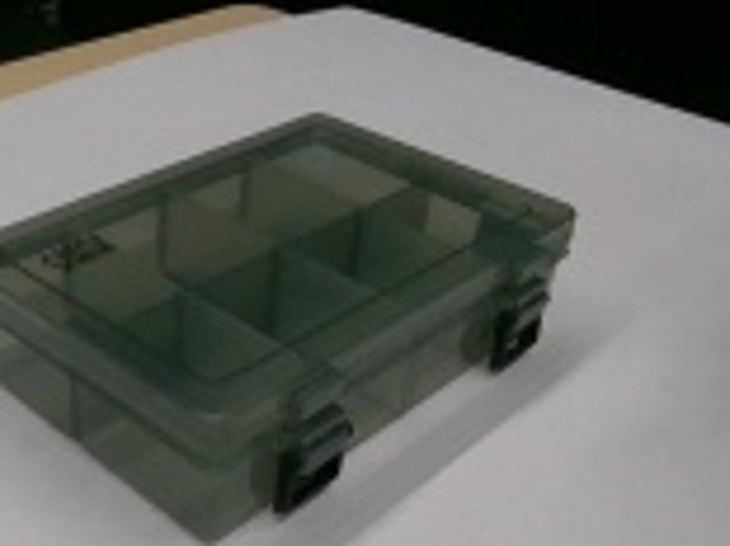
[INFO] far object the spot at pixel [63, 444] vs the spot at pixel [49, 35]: spot at pixel [49, 35]
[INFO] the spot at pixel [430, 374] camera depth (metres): 0.369
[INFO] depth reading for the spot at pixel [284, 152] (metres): 0.459
